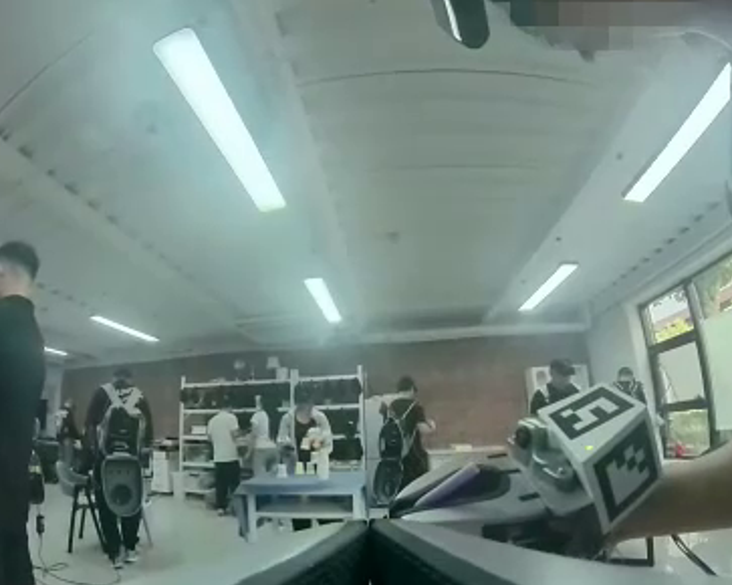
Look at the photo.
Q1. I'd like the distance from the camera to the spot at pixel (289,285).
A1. Roughly 3.88 meters

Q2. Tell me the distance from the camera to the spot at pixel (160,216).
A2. Roughly 2.50 meters

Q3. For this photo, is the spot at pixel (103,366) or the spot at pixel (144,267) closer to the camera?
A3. The spot at pixel (144,267)

